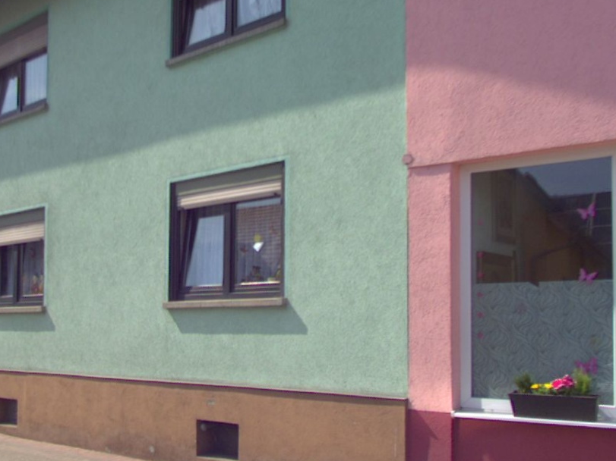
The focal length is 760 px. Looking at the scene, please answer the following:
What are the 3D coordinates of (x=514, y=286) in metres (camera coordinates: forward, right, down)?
(7.30, 1.80, 0.51)

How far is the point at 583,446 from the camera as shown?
5836 millimetres

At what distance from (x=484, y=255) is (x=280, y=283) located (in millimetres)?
1954

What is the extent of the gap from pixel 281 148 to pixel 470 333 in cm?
246

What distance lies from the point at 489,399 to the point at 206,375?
2.83 meters

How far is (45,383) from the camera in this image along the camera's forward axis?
29.9 ft

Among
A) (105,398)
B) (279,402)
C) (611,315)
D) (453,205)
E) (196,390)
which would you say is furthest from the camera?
(105,398)

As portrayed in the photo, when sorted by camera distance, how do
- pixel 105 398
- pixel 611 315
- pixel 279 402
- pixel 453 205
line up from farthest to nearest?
pixel 105 398, pixel 279 402, pixel 453 205, pixel 611 315

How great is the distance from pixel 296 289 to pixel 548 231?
231 centimetres

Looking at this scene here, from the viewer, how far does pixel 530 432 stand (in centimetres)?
607

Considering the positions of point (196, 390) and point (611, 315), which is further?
point (196, 390)

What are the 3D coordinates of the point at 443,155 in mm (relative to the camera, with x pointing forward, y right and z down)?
(6563, 1052, -581)

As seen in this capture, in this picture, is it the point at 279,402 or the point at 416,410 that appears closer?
the point at 416,410

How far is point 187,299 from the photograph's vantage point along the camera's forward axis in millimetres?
8034

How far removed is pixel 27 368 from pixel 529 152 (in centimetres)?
661

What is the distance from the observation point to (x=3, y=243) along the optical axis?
10.1m

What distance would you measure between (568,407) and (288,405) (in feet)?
7.65

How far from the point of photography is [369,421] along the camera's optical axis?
6.59 meters

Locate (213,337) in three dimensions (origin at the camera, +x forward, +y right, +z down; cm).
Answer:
(774, -97, 107)

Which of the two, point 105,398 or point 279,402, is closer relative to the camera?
point 279,402

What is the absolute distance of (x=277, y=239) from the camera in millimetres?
7891

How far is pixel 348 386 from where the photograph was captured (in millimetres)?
6781

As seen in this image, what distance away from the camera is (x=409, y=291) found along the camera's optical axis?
662cm
